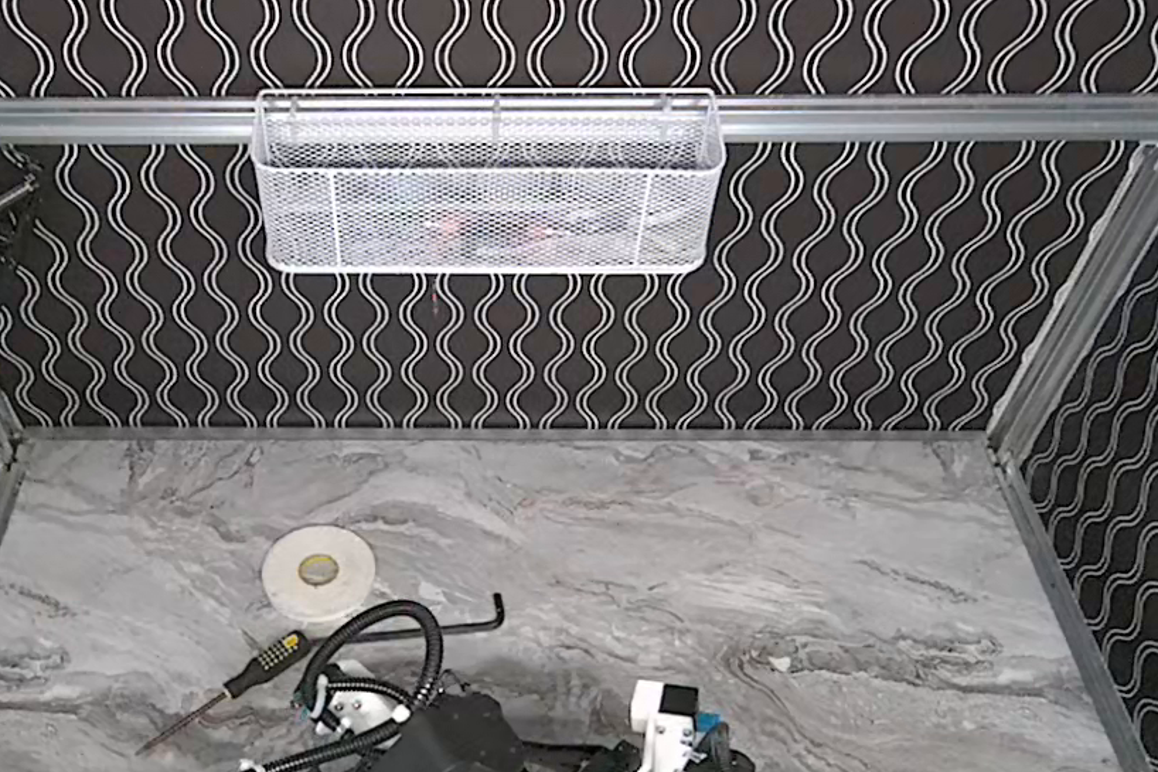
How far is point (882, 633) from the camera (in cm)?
105.6
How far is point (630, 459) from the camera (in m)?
1.203
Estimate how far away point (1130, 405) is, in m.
1.046
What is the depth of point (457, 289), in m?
1.124
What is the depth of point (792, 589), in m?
1.096
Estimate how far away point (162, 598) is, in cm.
109.0
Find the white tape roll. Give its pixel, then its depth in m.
(312, 574), 1.092 m
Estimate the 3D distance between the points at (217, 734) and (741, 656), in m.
0.512
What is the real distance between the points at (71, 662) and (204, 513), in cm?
21.5
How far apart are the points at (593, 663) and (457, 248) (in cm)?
41.5
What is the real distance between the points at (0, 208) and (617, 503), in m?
0.674
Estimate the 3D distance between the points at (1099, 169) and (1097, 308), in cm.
14.9
